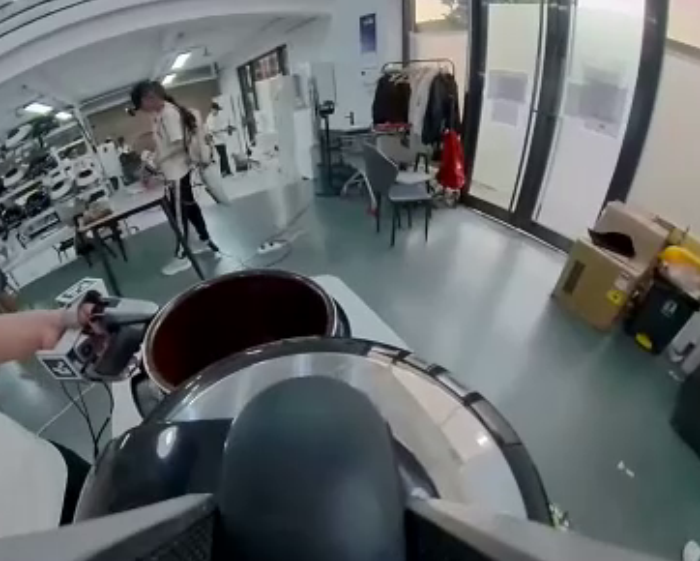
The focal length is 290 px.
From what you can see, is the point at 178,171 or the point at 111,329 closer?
the point at 111,329

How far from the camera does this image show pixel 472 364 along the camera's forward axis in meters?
1.588

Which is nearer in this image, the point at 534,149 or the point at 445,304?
the point at 445,304

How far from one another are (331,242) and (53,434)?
267.0cm

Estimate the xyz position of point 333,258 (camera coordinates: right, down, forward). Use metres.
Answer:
(-0.139, -0.193, 2.553)

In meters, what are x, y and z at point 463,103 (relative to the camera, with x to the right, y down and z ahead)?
(1.273, -2.016, 3.168)

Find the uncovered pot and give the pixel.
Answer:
[246, 316]

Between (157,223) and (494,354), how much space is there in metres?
4.258

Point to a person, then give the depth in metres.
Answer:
(169, 134), 1.990 metres

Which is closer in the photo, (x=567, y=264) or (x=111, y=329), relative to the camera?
(x=111, y=329)

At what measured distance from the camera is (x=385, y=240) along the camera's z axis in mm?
2814

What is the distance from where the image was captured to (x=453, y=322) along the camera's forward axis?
6.180 ft

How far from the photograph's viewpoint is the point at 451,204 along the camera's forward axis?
355.7cm

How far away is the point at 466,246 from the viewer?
2748 mm

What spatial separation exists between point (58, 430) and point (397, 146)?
386.8 centimetres

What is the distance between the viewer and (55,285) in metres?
2.568

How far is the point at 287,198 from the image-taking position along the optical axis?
3991mm

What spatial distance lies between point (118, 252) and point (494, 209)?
4441 millimetres

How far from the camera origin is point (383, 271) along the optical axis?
7.757 ft

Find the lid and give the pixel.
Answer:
(478,432)
